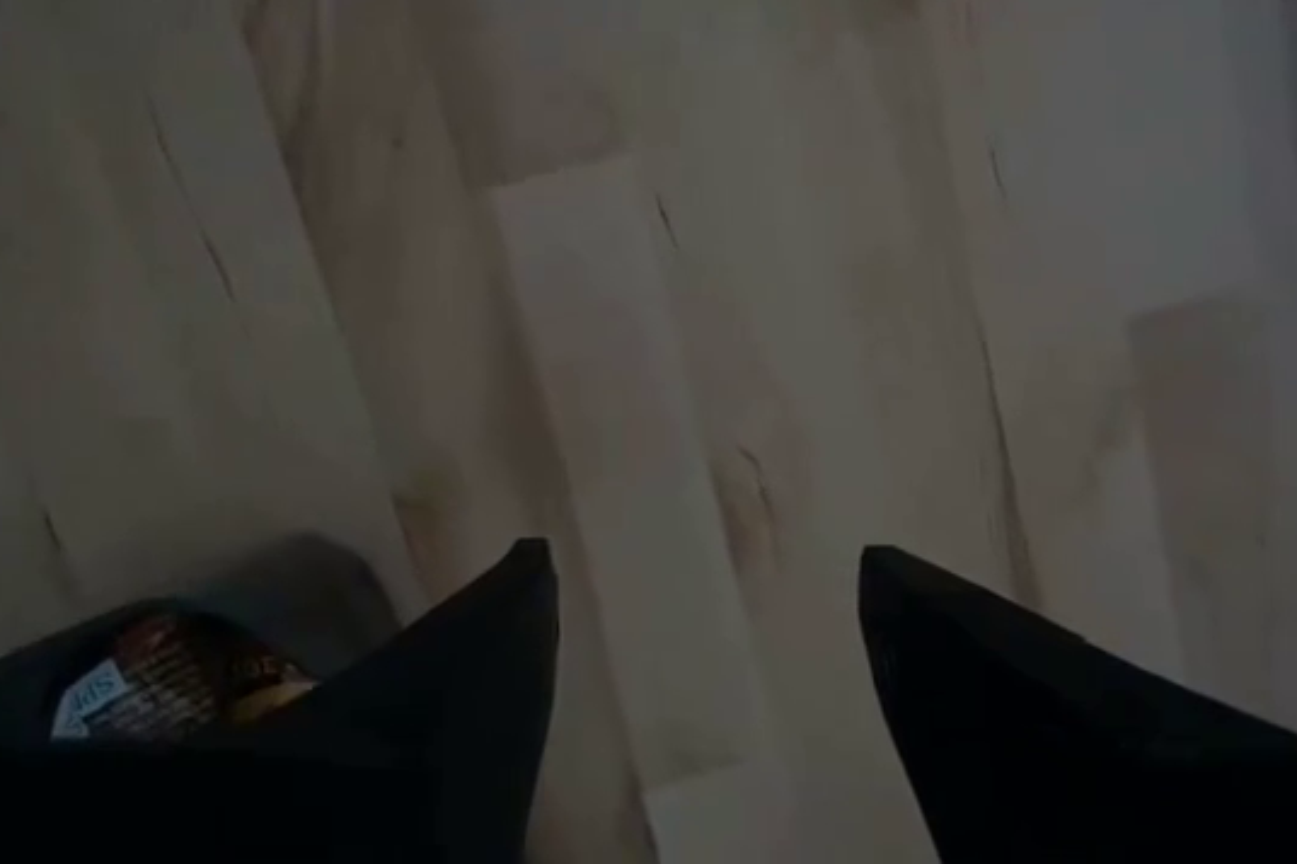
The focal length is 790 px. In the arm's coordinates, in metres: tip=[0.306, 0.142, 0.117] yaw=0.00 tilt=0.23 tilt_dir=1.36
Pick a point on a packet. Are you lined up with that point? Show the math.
Packet: pixel (156, 683)
Where the gripper would land: (662, 438)
Gap right in the picture: about -0.127 m
Gap up in the picture: about -0.054 m
Picture right, in the arm's axes = (cos(yaw), sin(yaw)) = (cos(0.00), sin(0.00)) = (1.000, 0.000)
Picture up, in the arm's axes = (-sin(yaw), cos(yaw)) = (0.000, 1.000)
Move = gap right * picture right + gap up * picture up = -0.127 * (1.000, 0.000) + (-0.054) * (0.000, 1.000) = (-0.127, -0.054) m
Goal = tip + move = (0.306, 0.142) + (-0.127, -0.054) = (0.179, 0.088) m
Distance to move = sqrt((-0.127)^2 + (-0.054)^2) = 0.138 m
Lined up (within 0.02 m)? 0.138 >= 0.02, so no
